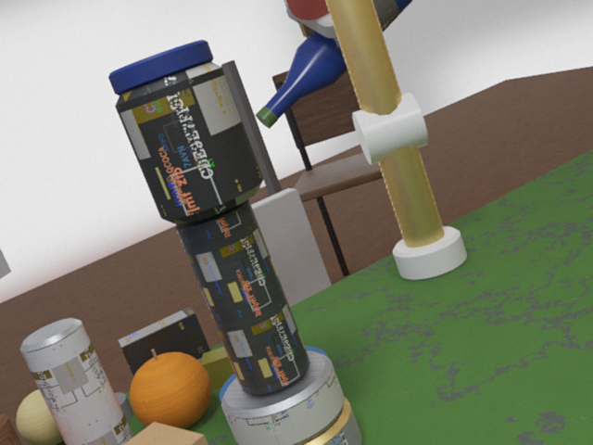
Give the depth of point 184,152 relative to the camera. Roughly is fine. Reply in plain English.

Point 184,152 sits about 42 centimetres away.

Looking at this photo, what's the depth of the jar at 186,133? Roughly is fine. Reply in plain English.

About 42 centimetres from the camera.

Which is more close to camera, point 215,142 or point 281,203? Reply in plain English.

Point 215,142 sits closer.

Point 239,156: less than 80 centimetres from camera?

Yes.

